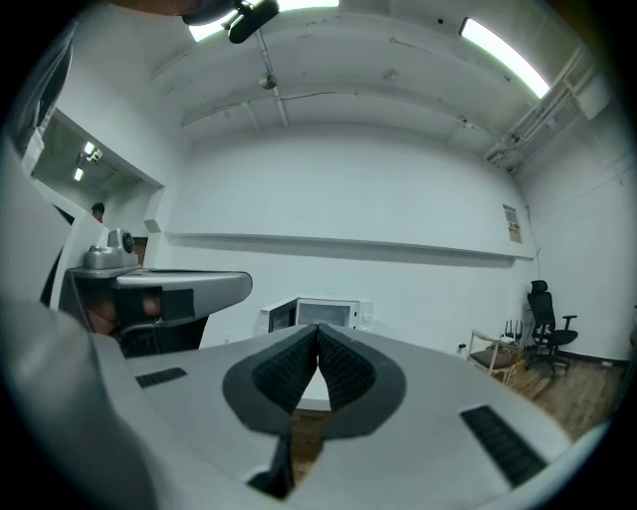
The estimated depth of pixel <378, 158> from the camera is 4 ft.
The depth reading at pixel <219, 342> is 4 ft.
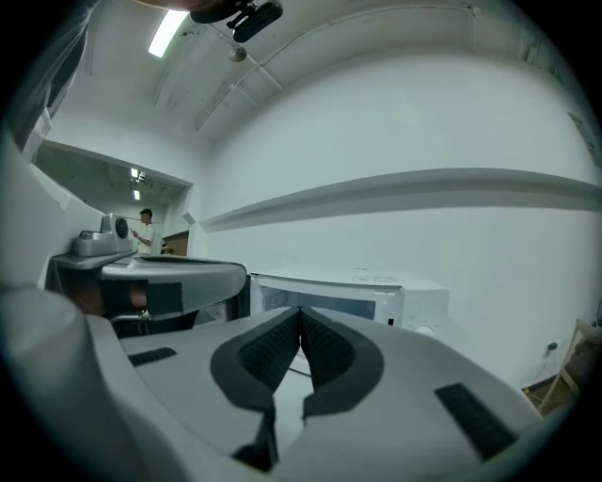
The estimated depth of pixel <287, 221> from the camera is 3 ft.
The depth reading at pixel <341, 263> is 3 ft.
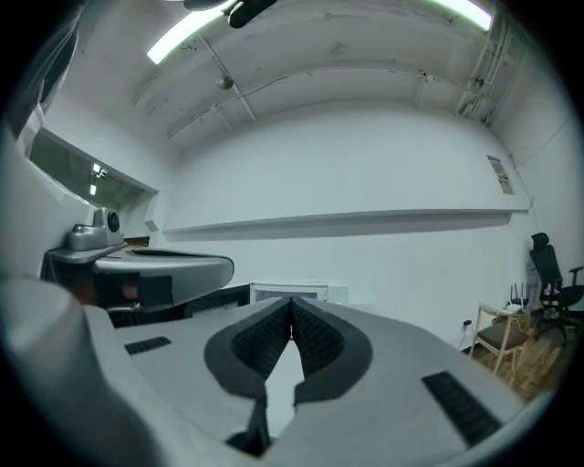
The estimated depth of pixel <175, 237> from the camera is 5 ft.
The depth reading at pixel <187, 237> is 5 ft.
